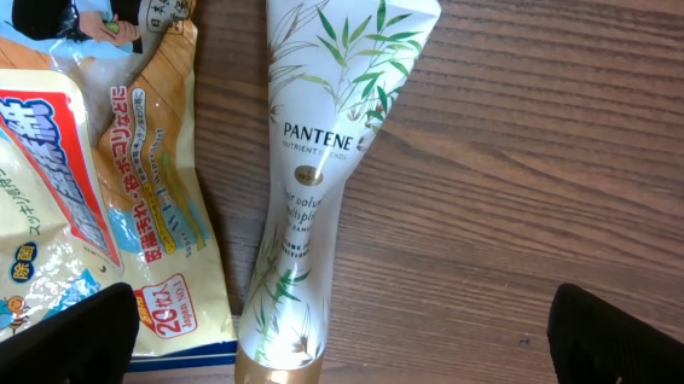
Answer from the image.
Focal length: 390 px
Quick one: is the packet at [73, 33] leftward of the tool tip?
yes

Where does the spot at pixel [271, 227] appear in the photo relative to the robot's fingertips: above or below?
The spot at pixel [271, 227] appears above the robot's fingertips in the photo.

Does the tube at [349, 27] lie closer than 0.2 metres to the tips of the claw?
yes

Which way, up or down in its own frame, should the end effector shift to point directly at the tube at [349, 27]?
To aim directly at the tube at [349, 27], the end effector must shift, in its own frame, up.

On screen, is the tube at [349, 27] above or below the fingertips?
In the photo, the tube at [349, 27] is above the fingertips.

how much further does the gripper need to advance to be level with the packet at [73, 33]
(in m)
Looks like 0.075 metres.

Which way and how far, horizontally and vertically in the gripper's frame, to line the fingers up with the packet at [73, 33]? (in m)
It's 0.093 metres to the left and 0.054 metres up in the gripper's frame.

